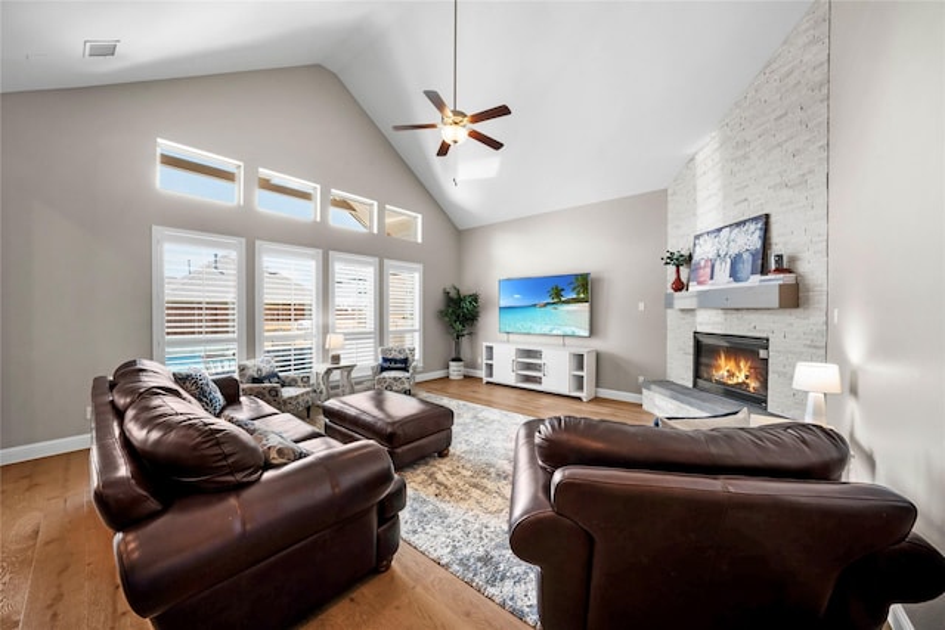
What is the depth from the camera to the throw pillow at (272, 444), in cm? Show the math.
Edge pixels: (224, 417), (302, 458)
Physical size parallel to the image plane ≈ 40.2 cm
Apparent size = √((302 - 224)² + (458 - 417)²) = 88 px
Focal length ≈ 340 px
Distance from the camera = focal length × physical size / apparent size = 340 × 40.2 / 88 = 155.3 cm
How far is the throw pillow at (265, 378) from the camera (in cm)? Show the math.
Edge pixels: (251, 378), (283, 380)
Physical size parallel to the image plane ≈ 35.8 cm
Apparent size = √((283 - 251)² + (380 - 378)²) = 32 px
Distance from the camera = focal length × physical size / apparent size = 340 × 35.8 / 32 = 380.4 cm
